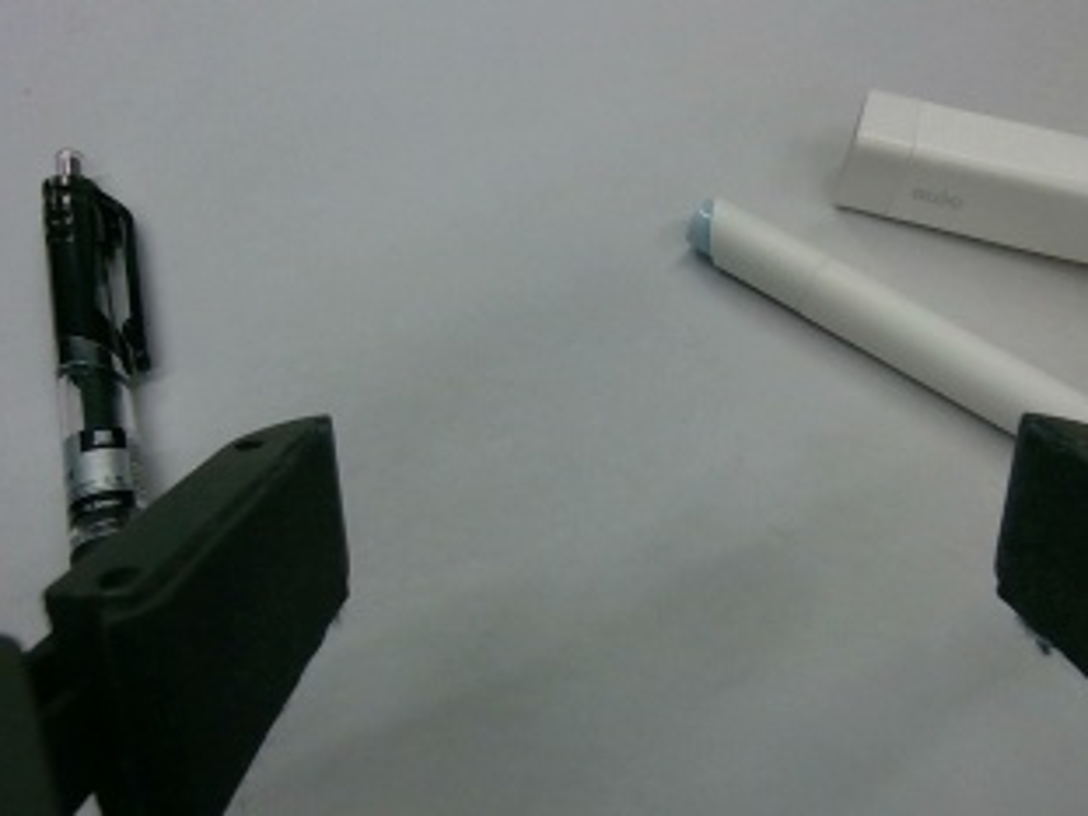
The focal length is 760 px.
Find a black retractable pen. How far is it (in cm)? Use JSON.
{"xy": [89, 222], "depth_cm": 14.8}
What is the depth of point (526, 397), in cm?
14.7
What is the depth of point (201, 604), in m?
0.064
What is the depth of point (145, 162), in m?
0.174
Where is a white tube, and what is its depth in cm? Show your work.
Location: (851, 306)
Opposite edges: (1000, 424), (1031, 365)
Size in the image = sqrt((1031 - 1000)^2 + (424 - 365)^2) = 67 px
Actual size ≈ 1.3 cm
Depth = focal length * actual size / size in the image = 760 * 1.3 / 67 = 14.7 cm
